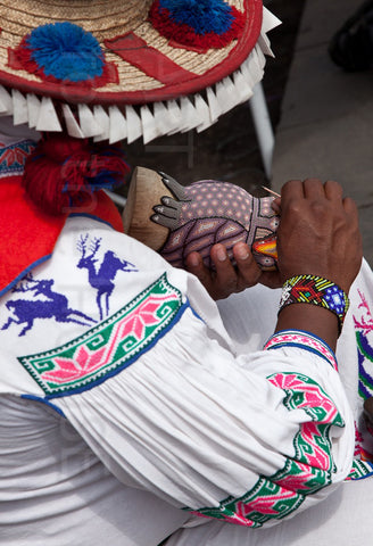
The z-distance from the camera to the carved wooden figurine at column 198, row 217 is 138.2 cm.
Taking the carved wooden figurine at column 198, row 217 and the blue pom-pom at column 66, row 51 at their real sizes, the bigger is the carved wooden figurine.
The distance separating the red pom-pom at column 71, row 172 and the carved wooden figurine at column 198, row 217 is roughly 35.3 cm.
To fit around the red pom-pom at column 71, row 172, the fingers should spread 10.1 cm.
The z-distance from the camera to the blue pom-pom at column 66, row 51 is 102.2 cm.
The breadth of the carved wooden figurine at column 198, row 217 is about 11.4 cm.
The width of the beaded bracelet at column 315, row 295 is 3.2 cm.
